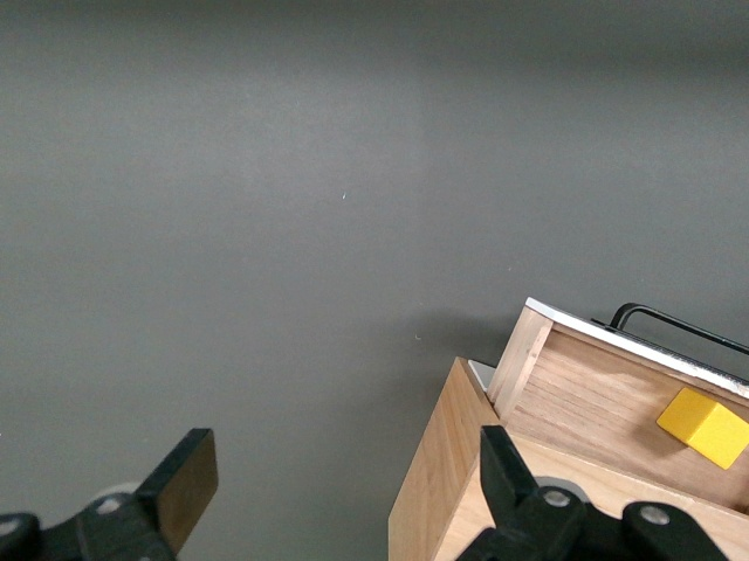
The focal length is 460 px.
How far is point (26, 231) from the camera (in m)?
0.579
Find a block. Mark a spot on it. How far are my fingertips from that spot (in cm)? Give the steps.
Where the fingertips would meet: pixel (349, 456), depth ≈ 16.4 cm
Block: pixel (710, 429), depth ≈ 42.9 cm
Ahead = object depth − fingertip depth = 42.9 − 16.4 = 26.5 cm
Right of the fingertips ≈ 32.8 cm
Down from the fingertips ≈ 7.6 cm
Distance = √(ahead² + right² + down²) = √(26.5² + 32.8² + 7.6²) = 42.8 cm
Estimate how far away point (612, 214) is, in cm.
56.2
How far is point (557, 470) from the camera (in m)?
0.392
